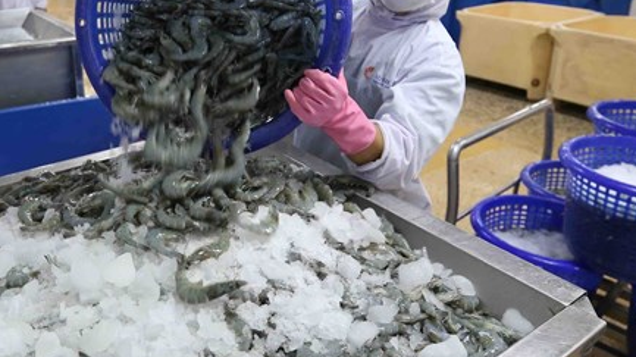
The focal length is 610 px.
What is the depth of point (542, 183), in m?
3.160
